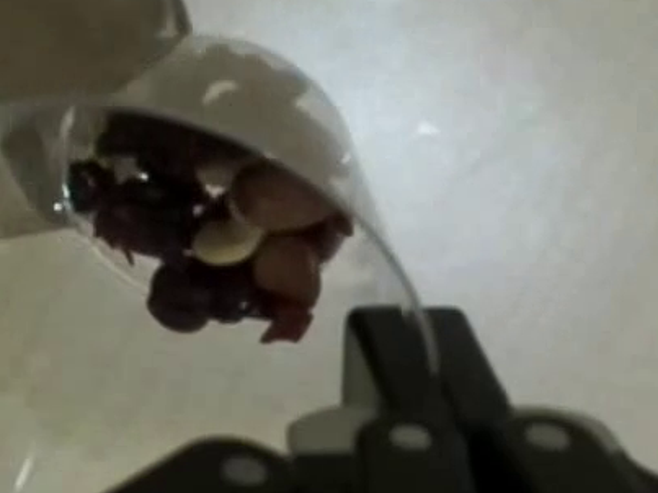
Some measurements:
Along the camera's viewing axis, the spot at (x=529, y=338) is 11.8 in out.
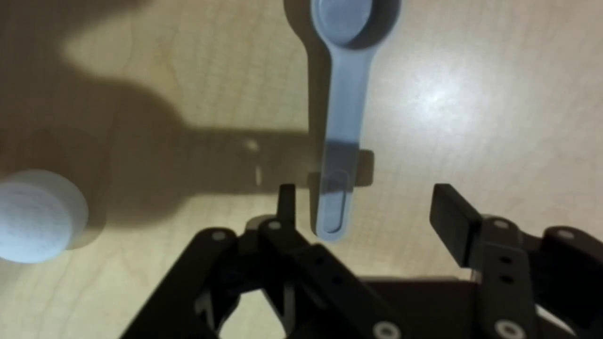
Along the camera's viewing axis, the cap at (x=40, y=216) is 6.5 in out.
